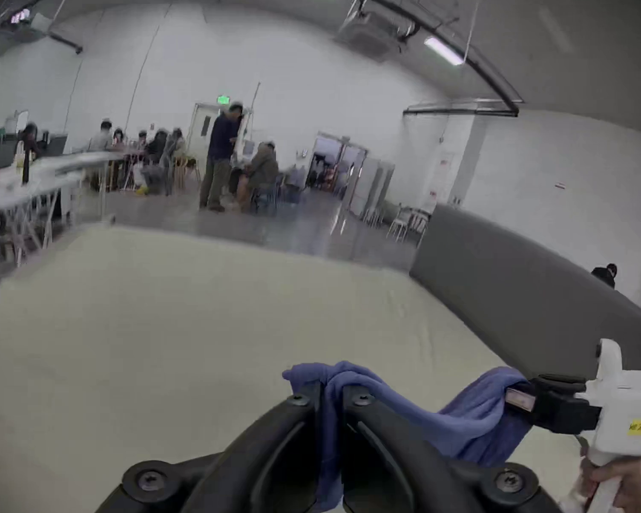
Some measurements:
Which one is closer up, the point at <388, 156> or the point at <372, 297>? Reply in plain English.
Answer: From the camera's viewpoint, the closer of the point at <388, 156> and the point at <372, 297> is the point at <372, 297>.
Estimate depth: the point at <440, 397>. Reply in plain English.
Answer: In this image, the depth of the point at <440, 397> is roughly 0.55 m.
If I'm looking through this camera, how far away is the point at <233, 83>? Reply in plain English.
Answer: Measured from the camera, the point at <233, 83> is 5.22 m away.
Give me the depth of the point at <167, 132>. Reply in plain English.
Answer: The z-distance from the camera to the point at <167, 132> is 3.45 m.
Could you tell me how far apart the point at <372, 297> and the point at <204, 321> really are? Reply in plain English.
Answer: The point at <372, 297> and the point at <204, 321> are 0.72 m apart.
